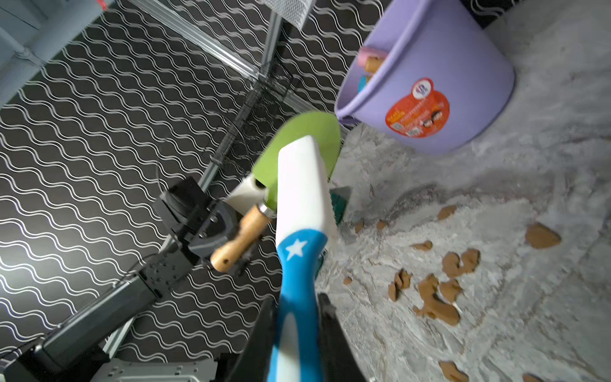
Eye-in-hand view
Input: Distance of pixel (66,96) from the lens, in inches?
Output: 24.9 inches
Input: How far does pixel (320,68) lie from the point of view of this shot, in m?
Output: 0.708 meters
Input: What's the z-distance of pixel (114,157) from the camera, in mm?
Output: 648 millimeters
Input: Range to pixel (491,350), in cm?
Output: 19.4 centimeters
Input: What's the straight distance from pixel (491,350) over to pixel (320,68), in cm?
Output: 72.6 centimeters
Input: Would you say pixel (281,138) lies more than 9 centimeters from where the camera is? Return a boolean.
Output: True
